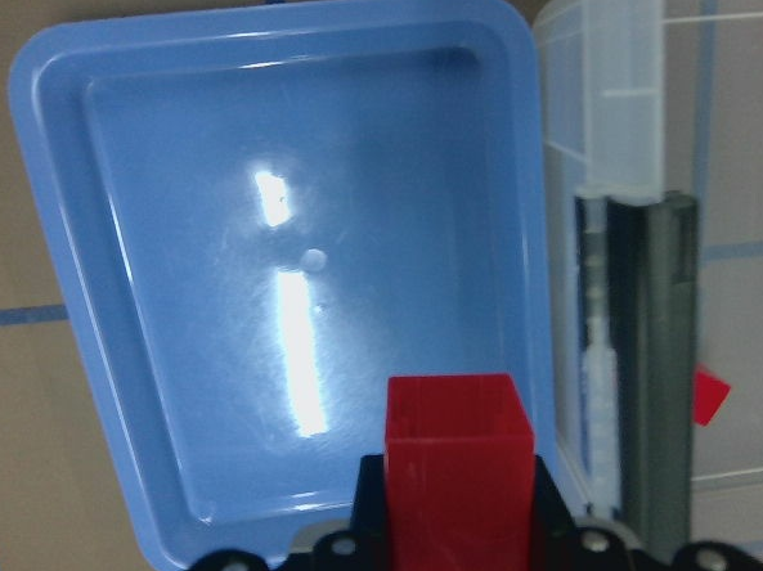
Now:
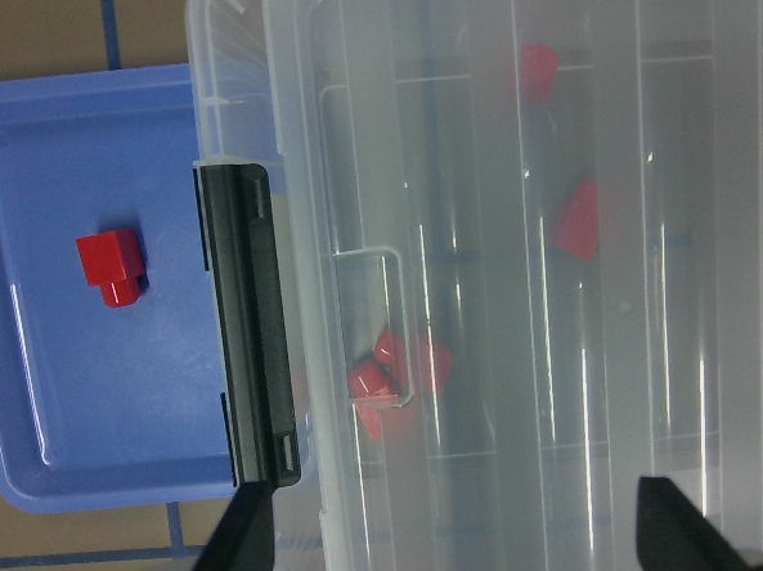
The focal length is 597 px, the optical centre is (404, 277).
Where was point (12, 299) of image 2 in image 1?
[139, 322]
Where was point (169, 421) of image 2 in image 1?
[345, 461]
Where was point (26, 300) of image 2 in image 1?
[157, 328]
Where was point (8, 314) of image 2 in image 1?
[135, 344]
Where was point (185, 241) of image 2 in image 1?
[373, 242]
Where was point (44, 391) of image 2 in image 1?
[185, 435]
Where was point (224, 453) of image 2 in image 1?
hidden
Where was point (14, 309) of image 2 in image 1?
[144, 338]
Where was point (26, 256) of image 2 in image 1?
[154, 267]
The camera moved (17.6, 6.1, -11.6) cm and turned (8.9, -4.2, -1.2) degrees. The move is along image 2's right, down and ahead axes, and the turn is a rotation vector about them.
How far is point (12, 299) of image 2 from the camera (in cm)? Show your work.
Same point in image 1: (139, 322)
Lens distortion: small
Corrected for the turn = (139, 322) rotated by (-8.9, 4.2, 1.2) degrees = (183, 409)
Shift in x = 183 - 12 = 171 px
Pixels from centre = 183 - 404 = -221 px
Depth = (focal length · move right - pixels from centre · move ahead) / shift = (597 · 17.6 - (-221) · (-11.6)) / 171 = (10507.2 - 2563.6) / 171 = 7943.6 / 171 = 46.5 cm
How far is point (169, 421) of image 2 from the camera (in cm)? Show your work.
Same point in image 1: (345, 461)
Lens distortion: small
Corrected for the turn = (345, 461) rotated by (-8.9, 4.2, 1.2) degrees = (382, 566)
Shift in x = 382 - 169 = 213 px
Pixels from centre = 382 - 404 = -22 px
Depth = (focal length · move right - pixels from centre · move ahead) / shift = (597 · 17.6 - (-22) · (-11.6)) / 213 = (10507.2 - 255.2) / 213 = 10252 / 213 = 48.1 cm
